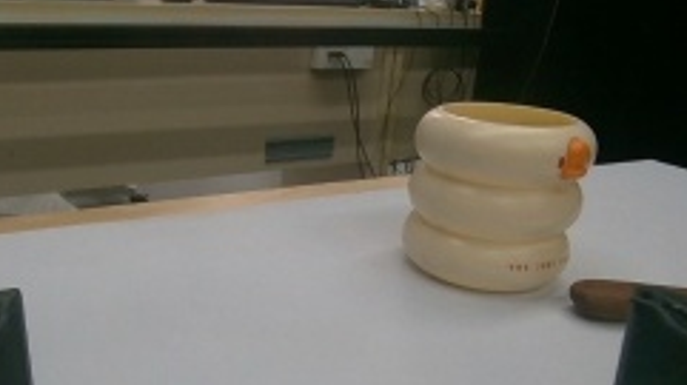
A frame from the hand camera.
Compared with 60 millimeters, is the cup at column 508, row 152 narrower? no
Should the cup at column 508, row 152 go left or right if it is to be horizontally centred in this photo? left
